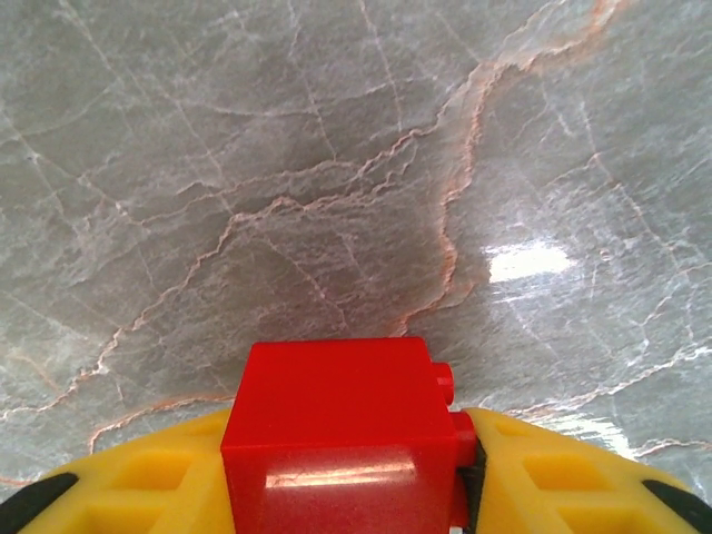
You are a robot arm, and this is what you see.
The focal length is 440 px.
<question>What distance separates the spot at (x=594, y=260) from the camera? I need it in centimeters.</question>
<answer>9.3</answer>
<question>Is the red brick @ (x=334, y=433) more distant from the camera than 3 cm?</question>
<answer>Yes.</answer>
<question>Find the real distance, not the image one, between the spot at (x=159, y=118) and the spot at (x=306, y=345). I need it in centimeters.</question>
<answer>5.4</answer>
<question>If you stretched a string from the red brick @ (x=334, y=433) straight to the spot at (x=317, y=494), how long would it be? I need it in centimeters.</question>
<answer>1.1</answer>
